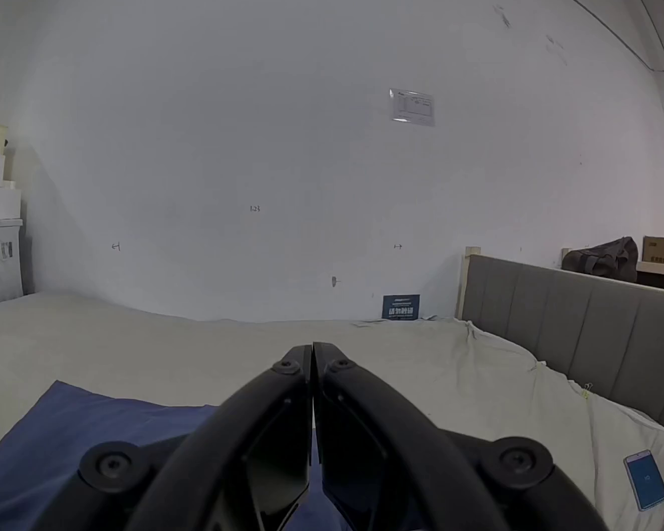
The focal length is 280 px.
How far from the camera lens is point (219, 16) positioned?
0.92 meters

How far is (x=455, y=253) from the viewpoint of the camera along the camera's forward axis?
4.169 ft

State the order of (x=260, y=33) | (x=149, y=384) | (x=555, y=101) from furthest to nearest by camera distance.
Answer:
(x=555, y=101)
(x=260, y=33)
(x=149, y=384)

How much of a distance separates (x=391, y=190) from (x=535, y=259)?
38.27 inches

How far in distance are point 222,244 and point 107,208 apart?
1.942 ft

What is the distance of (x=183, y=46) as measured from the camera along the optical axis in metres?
0.92

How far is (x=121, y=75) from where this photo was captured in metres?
0.89

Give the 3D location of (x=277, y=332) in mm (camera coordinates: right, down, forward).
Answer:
(-199, 251, 1032)

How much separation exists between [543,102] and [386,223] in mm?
1336

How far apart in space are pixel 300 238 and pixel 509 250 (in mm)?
1079

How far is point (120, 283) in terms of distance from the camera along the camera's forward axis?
1063mm

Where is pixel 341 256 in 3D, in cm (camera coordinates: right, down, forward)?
(3.8, -3.6, 118.9)

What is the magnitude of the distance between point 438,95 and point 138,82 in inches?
56.91

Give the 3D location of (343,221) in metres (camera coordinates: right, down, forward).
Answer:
(0.048, -0.182, 1.168)

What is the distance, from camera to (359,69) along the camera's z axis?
106.9 cm

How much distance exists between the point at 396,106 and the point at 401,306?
905 millimetres

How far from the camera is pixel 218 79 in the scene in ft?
3.23

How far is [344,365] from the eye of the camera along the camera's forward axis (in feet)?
0.30

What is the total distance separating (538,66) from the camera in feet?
3.93

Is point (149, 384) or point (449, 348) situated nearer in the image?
point (149, 384)

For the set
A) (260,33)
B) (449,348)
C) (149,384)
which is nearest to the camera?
(149,384)

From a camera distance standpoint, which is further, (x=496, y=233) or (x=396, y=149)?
(x=496, y=233)

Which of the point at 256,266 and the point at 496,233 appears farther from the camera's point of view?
the point at 496,233
